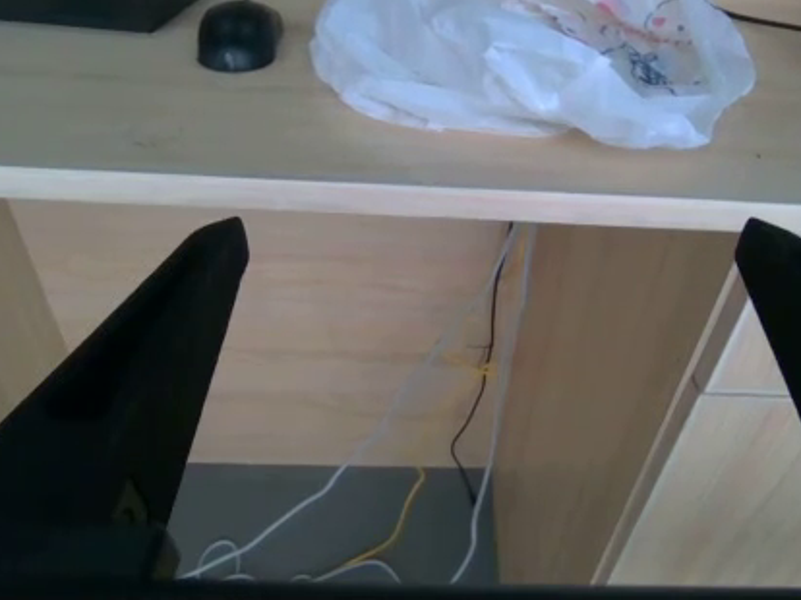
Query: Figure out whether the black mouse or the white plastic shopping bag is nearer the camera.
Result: the white plastic shopping bag
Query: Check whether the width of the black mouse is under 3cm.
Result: nope
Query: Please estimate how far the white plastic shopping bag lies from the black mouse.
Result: 20.2cm
